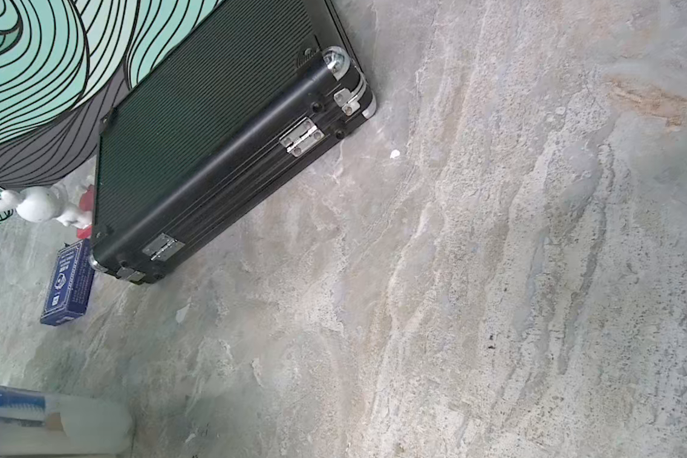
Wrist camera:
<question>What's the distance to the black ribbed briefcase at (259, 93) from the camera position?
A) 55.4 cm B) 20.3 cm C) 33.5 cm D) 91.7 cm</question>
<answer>C</answer>
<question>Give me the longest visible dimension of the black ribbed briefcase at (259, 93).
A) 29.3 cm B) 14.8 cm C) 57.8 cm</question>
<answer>A</answer>
